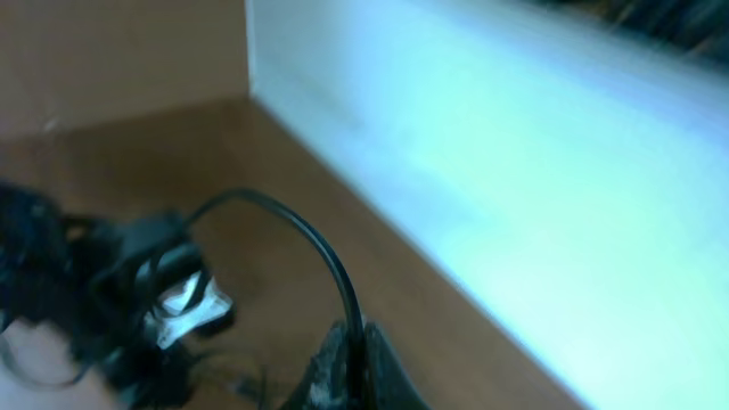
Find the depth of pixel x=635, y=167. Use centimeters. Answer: 36.3 centimeters
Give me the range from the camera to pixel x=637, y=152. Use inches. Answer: 14.1 inches
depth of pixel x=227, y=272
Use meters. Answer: 0.561 meters
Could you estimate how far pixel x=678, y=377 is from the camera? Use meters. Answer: 0.397 meters
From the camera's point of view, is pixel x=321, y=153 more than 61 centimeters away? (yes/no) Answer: yes
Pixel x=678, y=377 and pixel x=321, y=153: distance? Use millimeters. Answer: 670 millimeters
